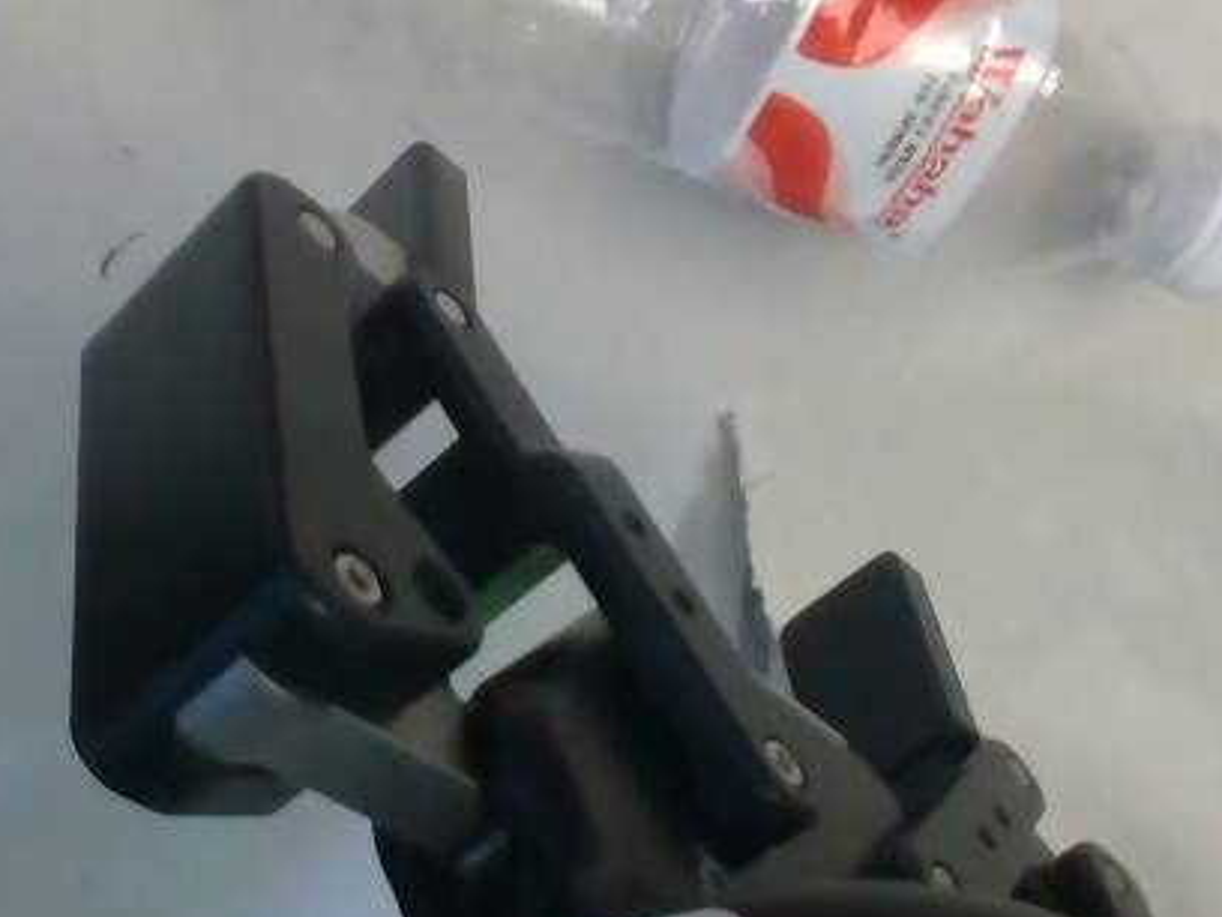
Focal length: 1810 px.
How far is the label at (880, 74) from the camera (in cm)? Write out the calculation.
True size ≈ 4.6 cm
Opposite edges: (800, 33), (1008, 139)
Apparent size = √((1008 - 800)² + (139 - 33)²) = 233 px
Distance = focal length · true size / apparent size = 1810 · 4.6 / 233 = 35.7 cm
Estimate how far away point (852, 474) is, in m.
0.465
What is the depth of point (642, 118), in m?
0.406
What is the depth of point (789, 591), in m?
0.477
